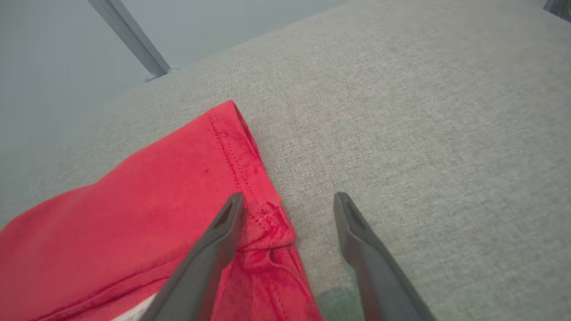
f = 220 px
The spot at x=458, y=276 is at a depth of 8.5 centimeters.
The estimated distance from the spot at x=498, y=301 to the hem at x=250, y=179 is 11.6 centimeters.
As the crow flies, the spot at x=472, y=273 to the spot at x=140, y=18 is 60.2 centimeters.
The range from the camera to the hem at x=250, y=179 is 11.8 centimeters.
Of the spot at x=472, y=273 and the spot at x=421, y=70, the one farther from the camera is the spot at x=421, y=70.
The 3D distance between the spot at x=393, y=98 and the spot at x=279, y=211 comes to 10.2 centimeters.
The spot at x=140, y=18 sits 41.6 centimeters from the camera.
Of the spot at x=279, y=211 and the spot at x=393, y=98, the more remote from the camera is the spot at x=393, y=98.
